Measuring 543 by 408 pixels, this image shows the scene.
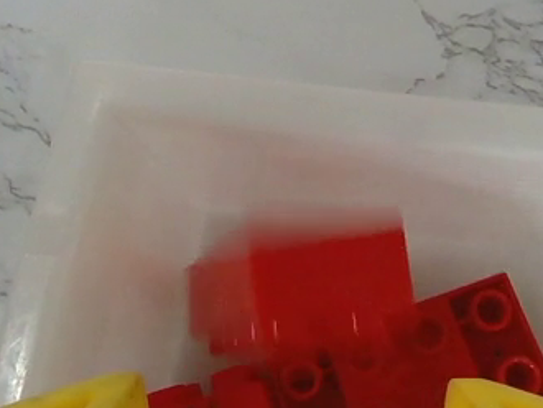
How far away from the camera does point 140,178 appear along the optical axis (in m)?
0.126

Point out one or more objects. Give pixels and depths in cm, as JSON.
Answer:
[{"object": "red brick", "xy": [301, 287], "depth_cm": 14.0}]

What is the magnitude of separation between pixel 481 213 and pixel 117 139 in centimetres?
7.8

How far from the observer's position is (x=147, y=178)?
127 millimetres

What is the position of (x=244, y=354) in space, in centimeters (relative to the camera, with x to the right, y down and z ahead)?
(-0.6, 3.5, 15.6)

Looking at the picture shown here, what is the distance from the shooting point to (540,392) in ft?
0.493

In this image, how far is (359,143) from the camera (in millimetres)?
119

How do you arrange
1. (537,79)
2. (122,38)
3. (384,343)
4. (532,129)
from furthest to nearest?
(122,38), (537,79), (384,343), (532,129)

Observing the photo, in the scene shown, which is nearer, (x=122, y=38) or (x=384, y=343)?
(x=384, y=343)

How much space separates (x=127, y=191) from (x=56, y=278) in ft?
0.068

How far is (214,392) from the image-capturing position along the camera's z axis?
0.494 feet

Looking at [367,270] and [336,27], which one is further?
[336,27]

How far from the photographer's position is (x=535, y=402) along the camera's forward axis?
3.20 inches

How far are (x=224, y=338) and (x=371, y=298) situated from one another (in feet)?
0.121

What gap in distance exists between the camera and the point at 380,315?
0.485ft

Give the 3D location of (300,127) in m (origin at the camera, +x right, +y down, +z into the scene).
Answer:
(0.005, -0.014, 0.119)

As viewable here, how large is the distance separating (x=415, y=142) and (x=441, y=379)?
0.216ft

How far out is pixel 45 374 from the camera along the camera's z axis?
0.112 metres
